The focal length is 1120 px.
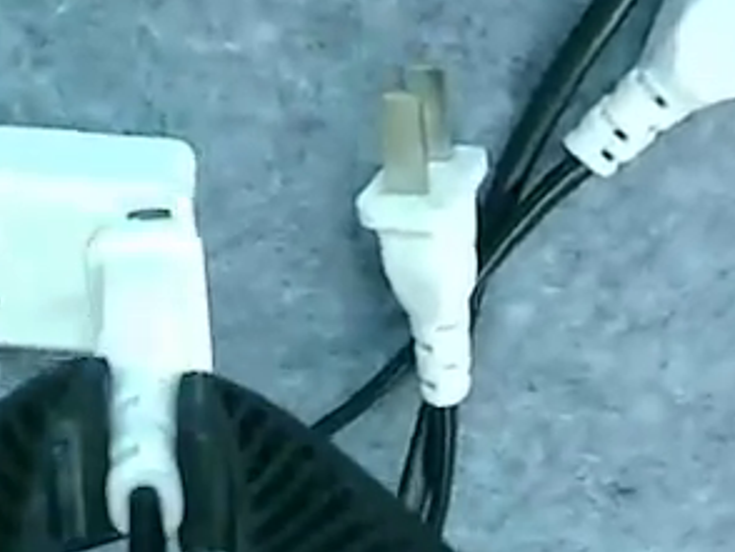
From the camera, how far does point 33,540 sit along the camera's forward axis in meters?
0.100

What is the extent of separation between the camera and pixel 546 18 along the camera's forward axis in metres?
0.171

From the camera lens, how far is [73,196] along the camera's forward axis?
156 millimetres

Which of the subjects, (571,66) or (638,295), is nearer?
(571,66)

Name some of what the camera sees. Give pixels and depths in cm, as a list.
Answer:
- white plug (141, 310): 13.6 cm
- loose plug (423, 211): 16.3 cm
- socket (1, 246): 15.8 cm

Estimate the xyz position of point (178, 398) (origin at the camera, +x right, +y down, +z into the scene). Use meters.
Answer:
(-0.021, 0.014, 0.128)

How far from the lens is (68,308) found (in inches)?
6.44

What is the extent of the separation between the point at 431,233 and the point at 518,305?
38mm

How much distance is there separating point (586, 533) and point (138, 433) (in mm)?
123

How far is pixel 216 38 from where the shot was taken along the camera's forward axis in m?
0.166

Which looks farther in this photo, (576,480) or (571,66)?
(576,480)

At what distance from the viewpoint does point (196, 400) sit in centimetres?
12.5

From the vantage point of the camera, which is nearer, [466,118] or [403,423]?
[466,118]

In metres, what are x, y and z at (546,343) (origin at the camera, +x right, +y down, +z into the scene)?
(0.030, 0.011, 0.200)

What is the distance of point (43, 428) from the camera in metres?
0.110

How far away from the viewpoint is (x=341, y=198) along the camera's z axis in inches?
7.16

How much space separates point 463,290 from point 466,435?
0.044 m

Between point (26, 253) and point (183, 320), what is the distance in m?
0.035
